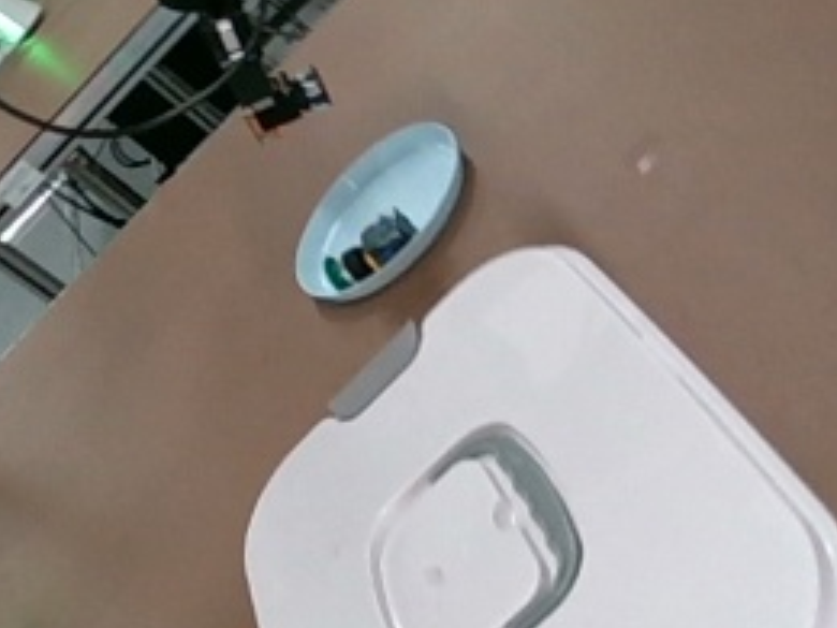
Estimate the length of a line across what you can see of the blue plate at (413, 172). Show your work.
Physical size ≈ 18.3 cm
Edge pixels: (306, 290), (456, 140)
Size in pixels = √((456 - 306)² + (290 - 140)²) = 212 px
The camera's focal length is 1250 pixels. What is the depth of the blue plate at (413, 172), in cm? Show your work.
Depth = focal length × physical size / size in pixels = 1250 × 18.3 / 212 = 107.9 cm
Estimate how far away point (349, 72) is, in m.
1.319
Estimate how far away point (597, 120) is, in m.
0.950
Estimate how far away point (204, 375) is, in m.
1.152
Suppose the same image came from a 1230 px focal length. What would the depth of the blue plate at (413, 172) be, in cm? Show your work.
Depth = focal length × physical size / size in pixels = 1230 × 18.3 / 212 = 106.2 cm
